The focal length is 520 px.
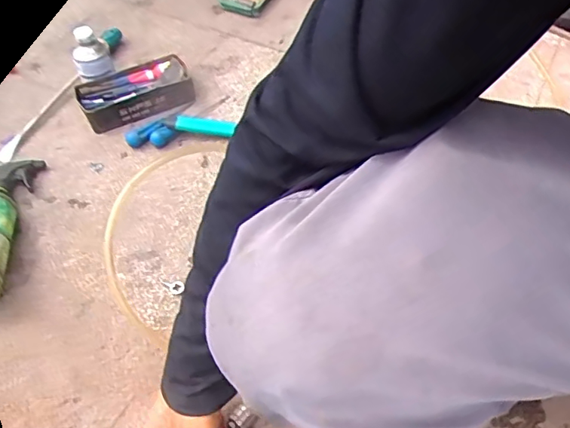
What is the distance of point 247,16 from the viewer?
106.9 cm

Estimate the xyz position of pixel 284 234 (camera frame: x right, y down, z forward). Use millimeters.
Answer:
(0, 12, 293)

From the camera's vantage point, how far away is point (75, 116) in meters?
0.861

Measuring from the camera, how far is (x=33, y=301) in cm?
67.4

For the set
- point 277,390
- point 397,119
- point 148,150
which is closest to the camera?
point 277,390

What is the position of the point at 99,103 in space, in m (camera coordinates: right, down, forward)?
(-0.313, -0.186, 0.869)

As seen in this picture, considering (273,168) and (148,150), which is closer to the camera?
(273,168)

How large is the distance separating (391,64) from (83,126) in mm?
702

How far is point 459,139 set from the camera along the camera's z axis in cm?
31.0

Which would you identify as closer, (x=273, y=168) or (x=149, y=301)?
(x=273, y=168)

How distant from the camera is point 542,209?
28.9 cm

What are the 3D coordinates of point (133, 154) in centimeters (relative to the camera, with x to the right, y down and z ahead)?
(-24.3, -9.5, 82.7)

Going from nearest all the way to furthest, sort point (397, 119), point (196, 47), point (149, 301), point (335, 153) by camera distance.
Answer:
point (397, 119) < point (335, 153) < point (149, 301) < point (196, 47)

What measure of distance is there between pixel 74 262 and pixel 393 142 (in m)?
0.547

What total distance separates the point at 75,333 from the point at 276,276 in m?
0.473

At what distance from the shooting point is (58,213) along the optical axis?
0.764 m

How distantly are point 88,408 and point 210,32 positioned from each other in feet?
2.387

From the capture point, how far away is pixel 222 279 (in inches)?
12.28

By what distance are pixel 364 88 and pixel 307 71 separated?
0.045 meters

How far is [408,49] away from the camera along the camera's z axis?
26.4cm

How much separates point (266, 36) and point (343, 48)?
0.788 m

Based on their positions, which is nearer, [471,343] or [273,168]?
[471,343]

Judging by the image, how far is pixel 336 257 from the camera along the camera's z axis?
0.276m
